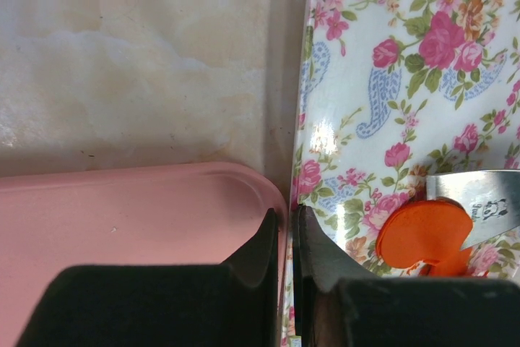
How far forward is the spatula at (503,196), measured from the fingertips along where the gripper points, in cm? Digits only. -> 3.3
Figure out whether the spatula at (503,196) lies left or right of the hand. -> right
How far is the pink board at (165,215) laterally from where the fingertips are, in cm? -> 5.5 to the left
